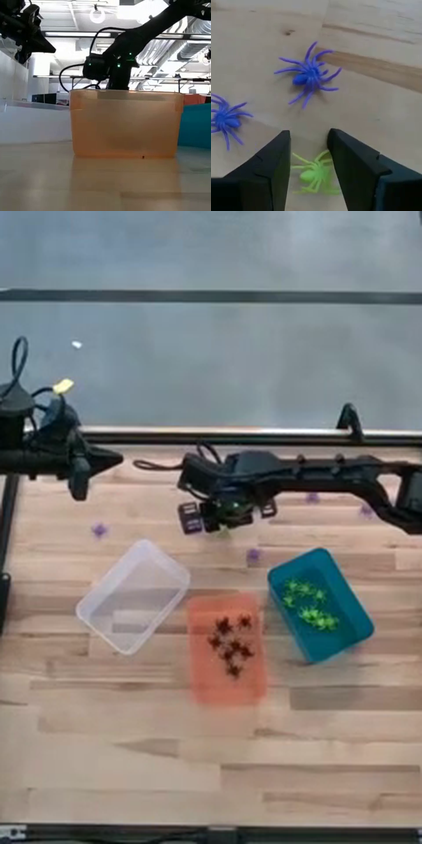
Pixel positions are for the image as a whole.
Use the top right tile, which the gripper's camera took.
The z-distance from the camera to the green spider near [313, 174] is 11.4 cm.
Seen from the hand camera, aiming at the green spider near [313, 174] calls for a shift down.
